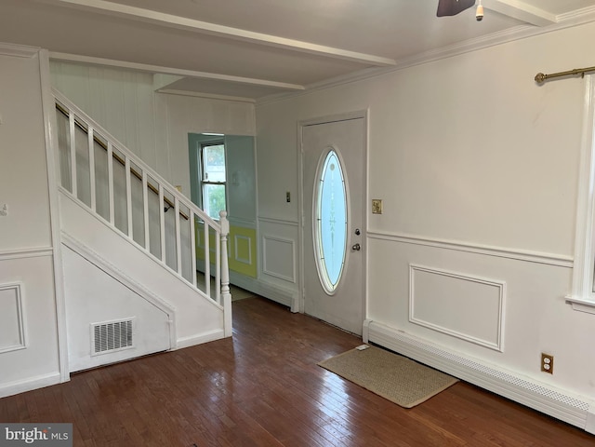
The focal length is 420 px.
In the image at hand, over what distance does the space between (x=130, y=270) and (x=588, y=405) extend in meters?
3.19

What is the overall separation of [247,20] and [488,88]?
5.21 feet

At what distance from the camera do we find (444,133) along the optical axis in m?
3.02

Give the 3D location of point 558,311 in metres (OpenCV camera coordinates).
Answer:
(1.55, 0.52, 2.50)

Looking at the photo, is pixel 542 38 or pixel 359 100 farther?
pixel 359 100

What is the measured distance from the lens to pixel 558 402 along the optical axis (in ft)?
8.09

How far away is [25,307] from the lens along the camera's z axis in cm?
286

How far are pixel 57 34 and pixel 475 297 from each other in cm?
320

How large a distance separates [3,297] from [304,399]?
6.94 feet

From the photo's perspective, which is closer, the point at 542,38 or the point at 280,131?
the point at 542,38

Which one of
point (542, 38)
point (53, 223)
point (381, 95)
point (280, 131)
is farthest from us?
point (280, 131)

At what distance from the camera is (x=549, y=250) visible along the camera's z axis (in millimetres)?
2510

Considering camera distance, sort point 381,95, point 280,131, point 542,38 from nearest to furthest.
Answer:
point 542,38
point 381,95
point 280,131

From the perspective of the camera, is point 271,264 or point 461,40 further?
point 271,264

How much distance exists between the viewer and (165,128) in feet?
14.2

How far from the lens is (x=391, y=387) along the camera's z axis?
2908 millimetres

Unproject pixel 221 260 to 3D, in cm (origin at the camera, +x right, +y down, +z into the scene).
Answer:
(-74, 36, 412)

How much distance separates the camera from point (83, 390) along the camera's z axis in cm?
291

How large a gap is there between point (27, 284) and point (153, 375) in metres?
1.09

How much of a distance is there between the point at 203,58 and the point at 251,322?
8.25ft

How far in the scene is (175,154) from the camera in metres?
4.43

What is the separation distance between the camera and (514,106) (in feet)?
8.57

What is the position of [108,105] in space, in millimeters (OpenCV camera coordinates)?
(-1791, -1113, 3980)
